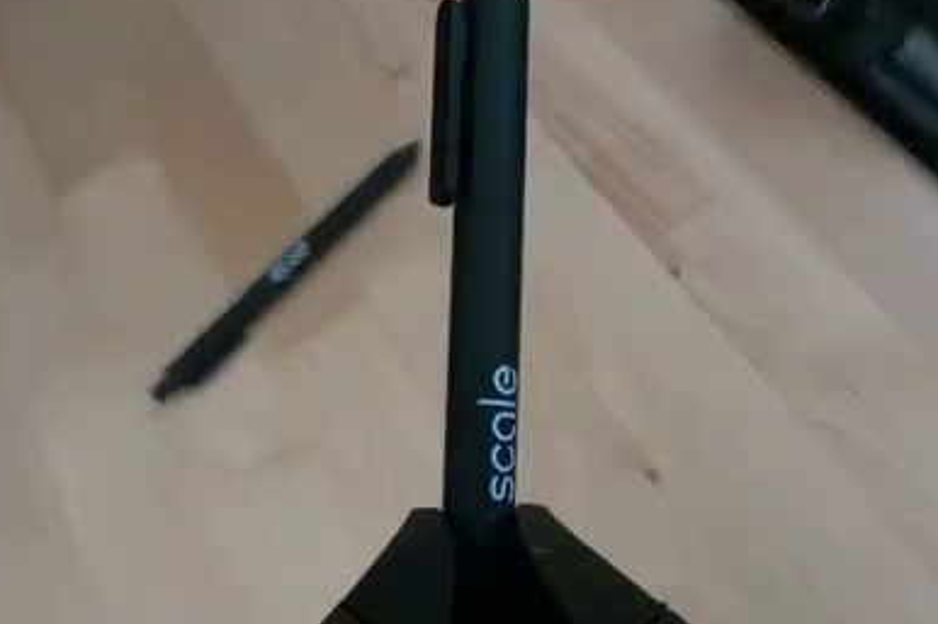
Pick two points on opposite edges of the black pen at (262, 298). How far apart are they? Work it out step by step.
True span ≈ 14.4 cm
Endpoints: (158, 400), (418, 146)
Span in the image = √((418 - 158)² + (400 - 146)²) = 363 px
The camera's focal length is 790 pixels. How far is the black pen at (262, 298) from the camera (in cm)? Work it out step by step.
Distance = focal length × true span / span in the image = 790 × 14.4 / 363 = 31.3 cm
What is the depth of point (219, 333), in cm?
30.2
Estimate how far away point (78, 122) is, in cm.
36.5
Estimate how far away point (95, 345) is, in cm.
32.0
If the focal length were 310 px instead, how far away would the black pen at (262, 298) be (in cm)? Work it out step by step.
Distance = focal length × true span / span in the image = 310 × 14.4 / 363 = 12.3 cm
